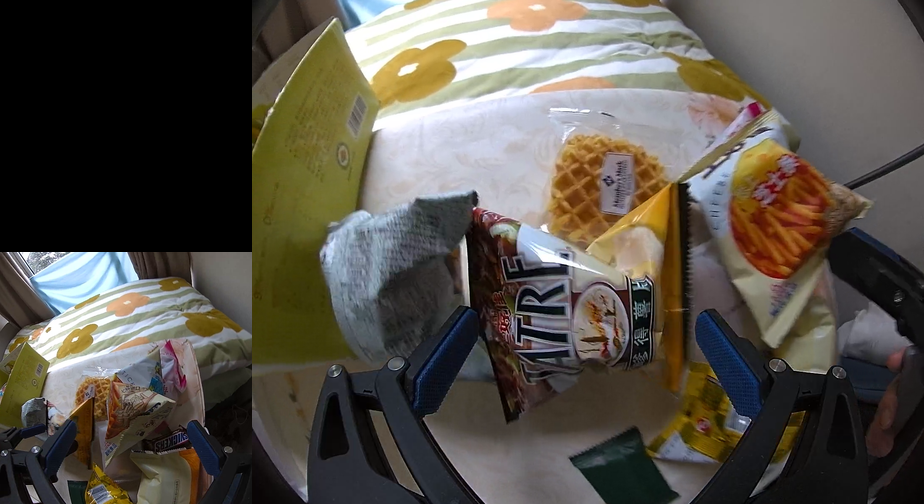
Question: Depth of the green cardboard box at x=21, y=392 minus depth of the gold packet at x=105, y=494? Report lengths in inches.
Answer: 5.3 in

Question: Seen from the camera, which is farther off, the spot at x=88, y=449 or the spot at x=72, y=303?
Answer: The spot at x=72, y=303

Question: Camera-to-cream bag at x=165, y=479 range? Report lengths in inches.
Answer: 4.0 in

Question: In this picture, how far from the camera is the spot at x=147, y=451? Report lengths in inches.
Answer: 5.5 in

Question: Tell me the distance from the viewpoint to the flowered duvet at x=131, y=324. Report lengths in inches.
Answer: 25.7 in

